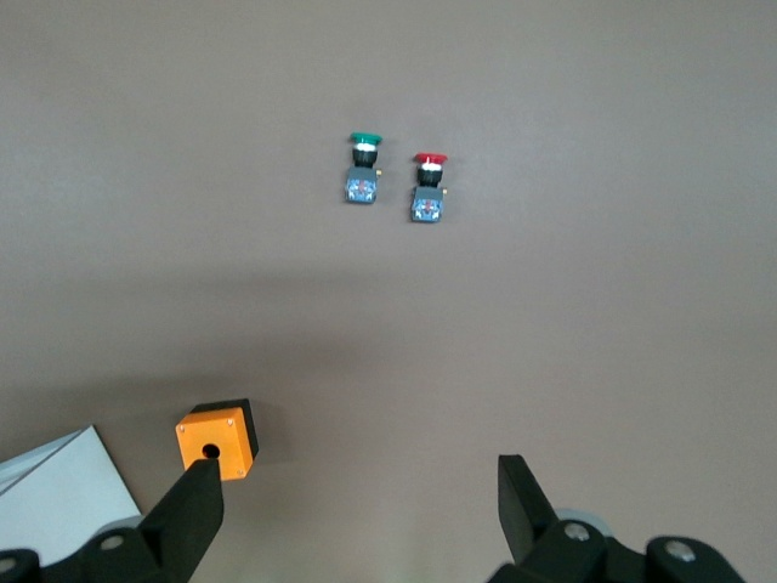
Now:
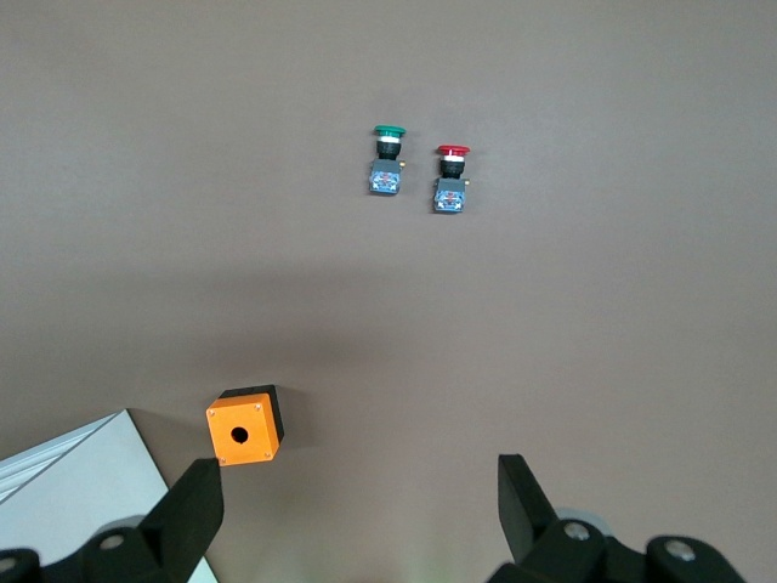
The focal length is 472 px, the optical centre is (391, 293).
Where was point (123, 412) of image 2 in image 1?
[89, 429]
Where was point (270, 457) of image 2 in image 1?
[243, 474]
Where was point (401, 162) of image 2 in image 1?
[377, 170]
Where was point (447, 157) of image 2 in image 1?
[424, 165]
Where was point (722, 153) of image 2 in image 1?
[700, 163]
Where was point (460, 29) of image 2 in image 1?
[437, 36]
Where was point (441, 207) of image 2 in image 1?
[418, 216]
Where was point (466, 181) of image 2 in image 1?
[444, 190]
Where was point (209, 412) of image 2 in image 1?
[179, 428]
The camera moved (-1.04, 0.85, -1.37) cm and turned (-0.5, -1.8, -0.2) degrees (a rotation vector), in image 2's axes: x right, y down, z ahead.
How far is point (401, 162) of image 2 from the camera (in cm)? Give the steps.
Same point in image 1: (377, 170)
Lens distortion: small
Without the rotation = (377, 170) rotated by (0.5, 1.8, 0.2) degrees = (392, 166)
Shift in x = 392 − 401 = -9 px, too small to triangulate
Estimated depth ≈ 58.2 cm
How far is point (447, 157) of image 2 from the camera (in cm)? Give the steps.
Same point in image 1: (424, 165)
Lens distortion: small
Without the rotation = (424, 165) rotated by (0.5, 1.8, 0.2) degrees = (439, 160)
Shift in x = 439 − 447 = -8 px, too small to triangulate
Estimated depth ≈ 55.5 cm
